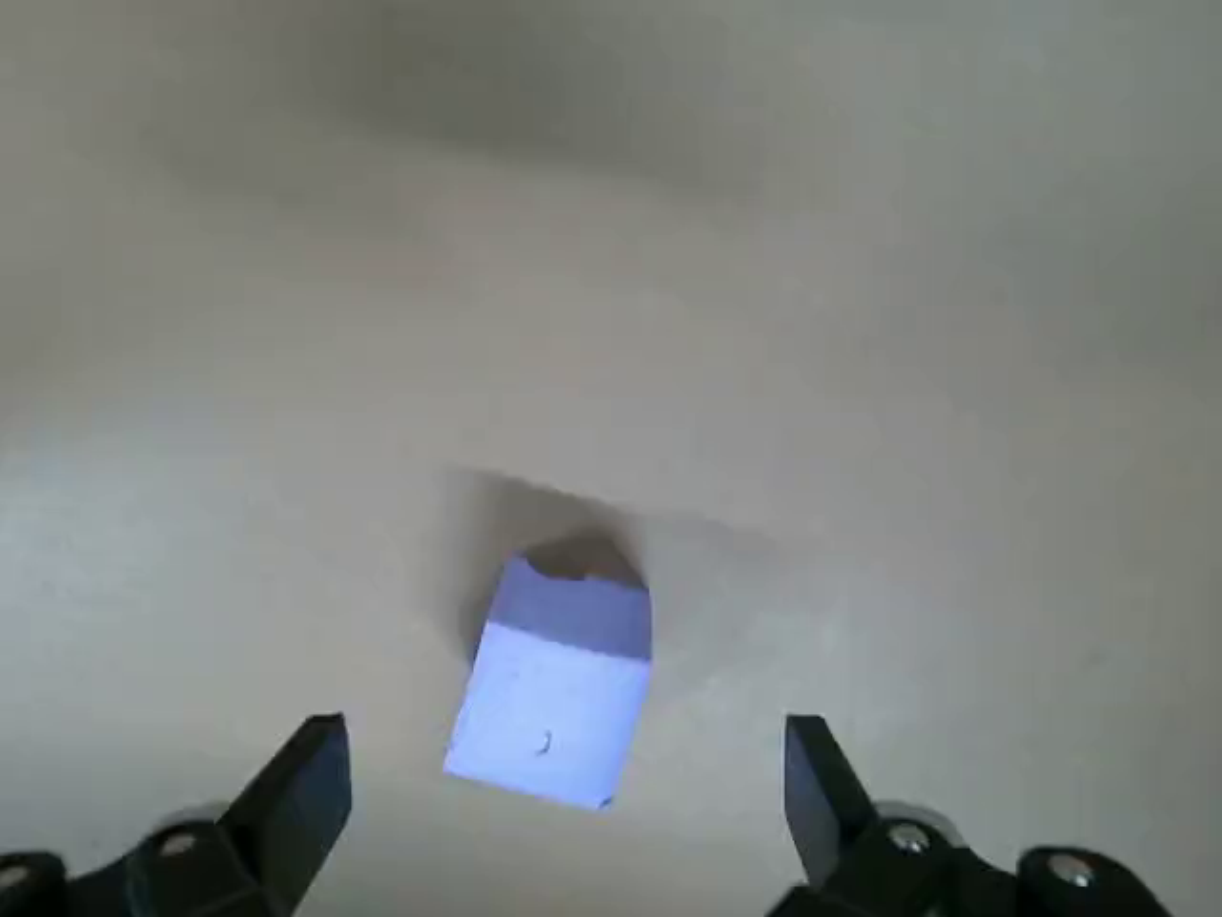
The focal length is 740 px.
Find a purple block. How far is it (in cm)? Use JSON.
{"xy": [558, 682], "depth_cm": 23.2}
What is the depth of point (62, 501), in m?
0.293
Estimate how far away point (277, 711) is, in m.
0.315
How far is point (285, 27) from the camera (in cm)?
25.2
